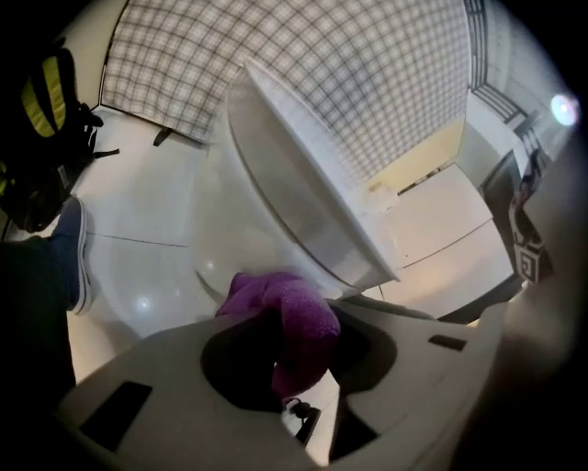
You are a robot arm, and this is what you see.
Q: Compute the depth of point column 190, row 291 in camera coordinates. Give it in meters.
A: Roughly 0.340 m.
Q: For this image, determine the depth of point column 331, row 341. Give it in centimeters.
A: The camera is 6.6 cm from point column 331, row 341.
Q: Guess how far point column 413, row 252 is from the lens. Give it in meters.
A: 1.475 m, roughly.
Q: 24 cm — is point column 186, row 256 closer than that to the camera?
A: No
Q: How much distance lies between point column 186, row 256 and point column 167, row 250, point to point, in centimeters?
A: Straight line: 6.4 cm.
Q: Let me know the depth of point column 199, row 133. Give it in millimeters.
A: Roughly 496 mm from the viewpoint.
